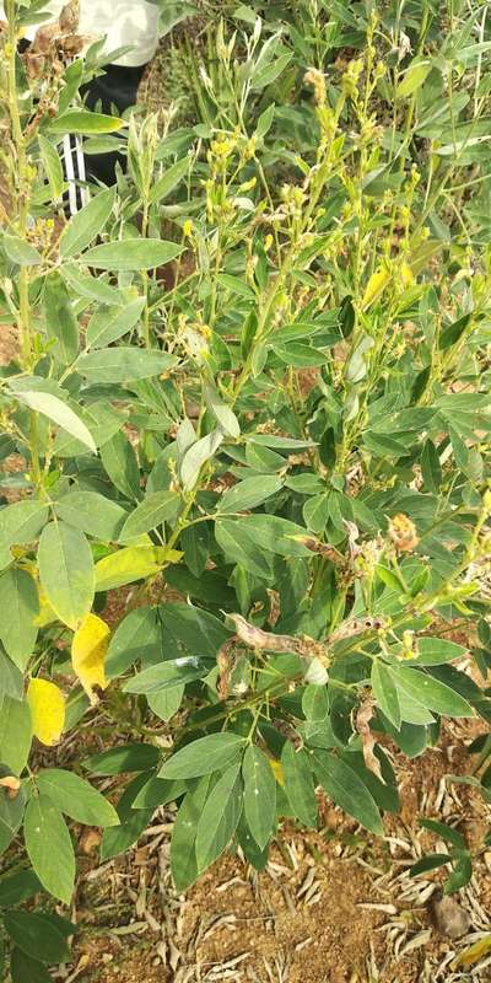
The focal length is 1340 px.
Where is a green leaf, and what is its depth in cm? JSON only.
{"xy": [187, 836], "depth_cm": 82.5}
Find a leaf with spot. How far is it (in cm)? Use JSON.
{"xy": [49, 847], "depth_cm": 78.4}
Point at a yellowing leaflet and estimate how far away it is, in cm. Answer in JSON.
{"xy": [91, 654], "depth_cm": 78.8}
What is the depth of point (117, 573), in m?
0.781
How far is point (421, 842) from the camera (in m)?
1.125
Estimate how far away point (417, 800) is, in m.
1.150
